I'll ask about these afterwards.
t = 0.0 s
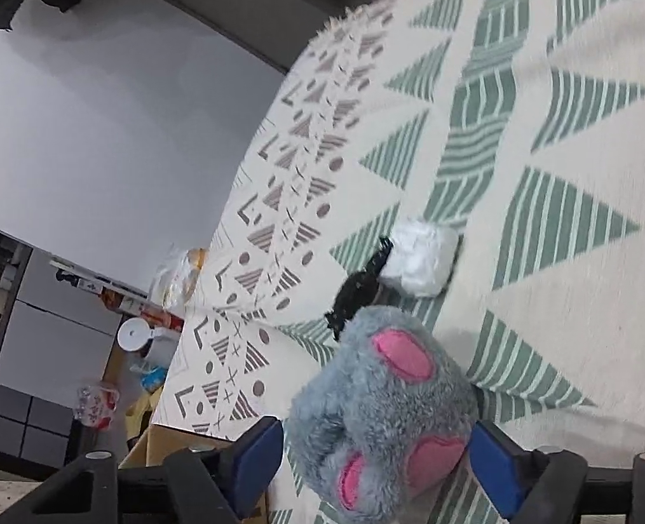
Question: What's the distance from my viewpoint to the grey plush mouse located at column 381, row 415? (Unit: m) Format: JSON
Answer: {"value_m": 0.171}

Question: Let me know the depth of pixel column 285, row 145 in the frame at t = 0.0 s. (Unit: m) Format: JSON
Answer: {"value_m": 0.534}

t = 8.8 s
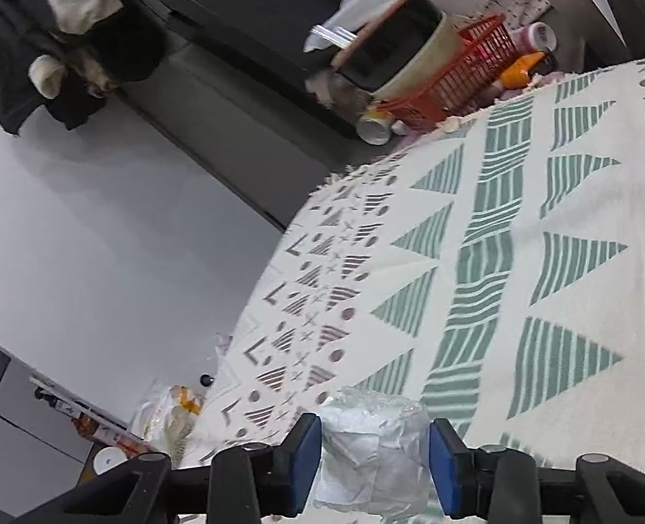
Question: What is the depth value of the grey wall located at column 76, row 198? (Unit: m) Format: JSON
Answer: {"value_m": 1.359}

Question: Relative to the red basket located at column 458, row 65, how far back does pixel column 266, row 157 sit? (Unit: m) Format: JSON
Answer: {"value_m": 0.983}

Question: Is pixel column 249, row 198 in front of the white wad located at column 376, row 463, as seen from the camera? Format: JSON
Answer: {"value": false}

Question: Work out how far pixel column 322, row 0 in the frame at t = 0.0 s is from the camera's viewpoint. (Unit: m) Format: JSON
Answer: {"value_m": 0.651}

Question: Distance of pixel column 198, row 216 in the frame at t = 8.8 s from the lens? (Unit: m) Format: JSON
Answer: {"value_m": 1.620}

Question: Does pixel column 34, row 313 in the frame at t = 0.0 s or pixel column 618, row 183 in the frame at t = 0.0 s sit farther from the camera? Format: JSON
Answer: {"value": "pixel column 34, row 313 in the frame at t = 0.0 s"}

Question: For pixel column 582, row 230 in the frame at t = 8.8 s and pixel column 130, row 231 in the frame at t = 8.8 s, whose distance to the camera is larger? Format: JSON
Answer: {"value": "pixel column 130, row 231 in the frame at t = 8.8 s"}

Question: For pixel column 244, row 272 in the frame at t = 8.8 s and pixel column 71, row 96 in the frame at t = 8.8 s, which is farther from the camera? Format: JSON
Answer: {"value": "pixel column 244, row 272 in the frame at t = 8.8 s"}

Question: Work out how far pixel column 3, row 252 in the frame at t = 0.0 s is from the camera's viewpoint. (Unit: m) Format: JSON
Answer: {"value_m": 2.241}

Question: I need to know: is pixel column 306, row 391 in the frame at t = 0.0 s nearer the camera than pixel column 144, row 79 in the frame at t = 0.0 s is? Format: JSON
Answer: {"value": true}

